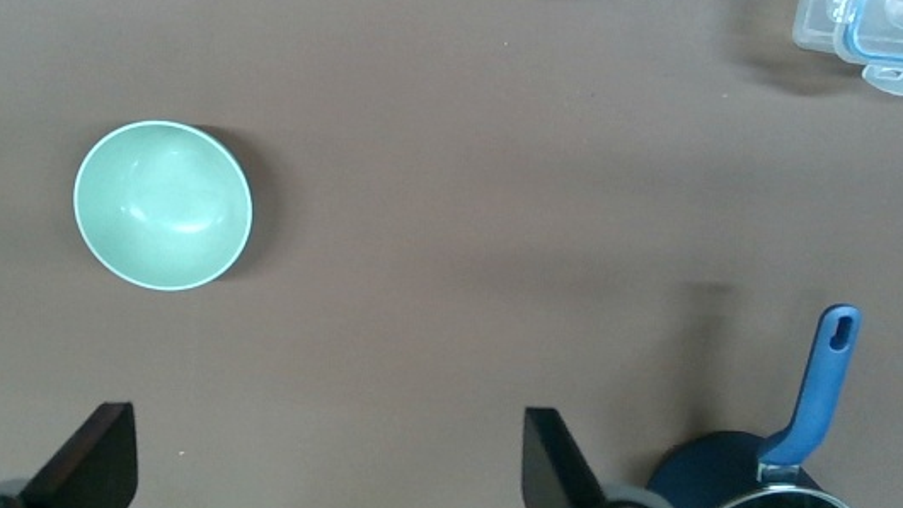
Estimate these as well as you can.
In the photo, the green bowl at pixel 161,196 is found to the left of the gripper.
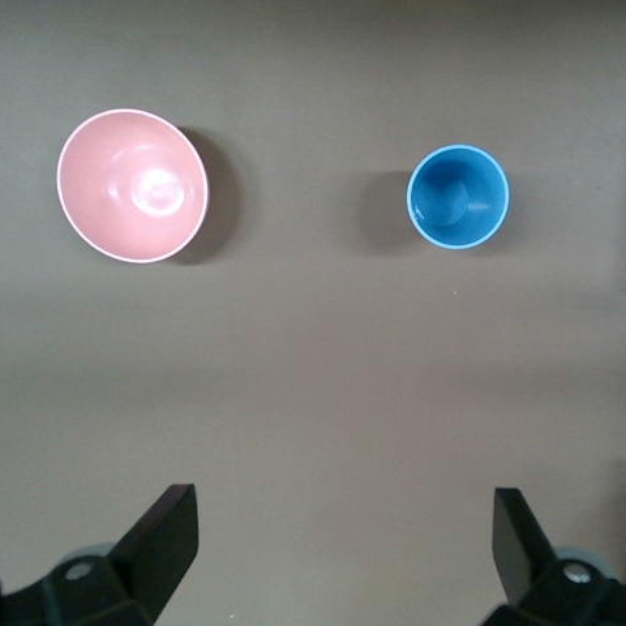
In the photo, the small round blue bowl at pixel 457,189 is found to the right of the gripper.
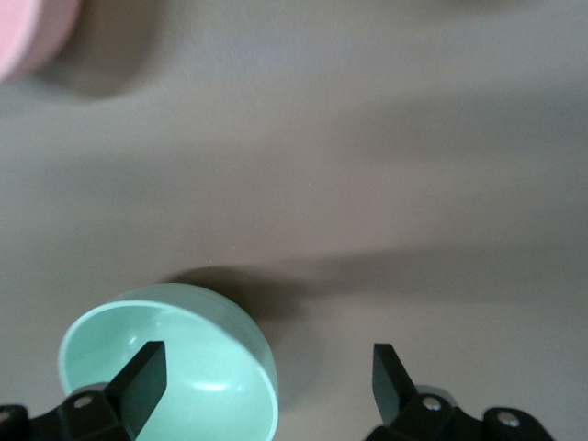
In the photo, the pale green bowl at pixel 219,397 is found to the left of the gripper.
